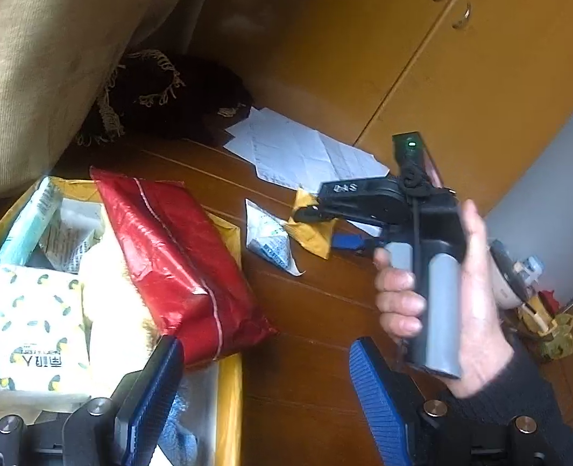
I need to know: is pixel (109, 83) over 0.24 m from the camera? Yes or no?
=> Yes.
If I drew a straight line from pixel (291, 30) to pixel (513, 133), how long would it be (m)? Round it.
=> 0.55 m.
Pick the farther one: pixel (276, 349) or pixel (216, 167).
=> Pixel (216, 167).
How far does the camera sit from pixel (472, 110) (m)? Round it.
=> 0.61 m.
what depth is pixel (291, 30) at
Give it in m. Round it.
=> 0.53 m.
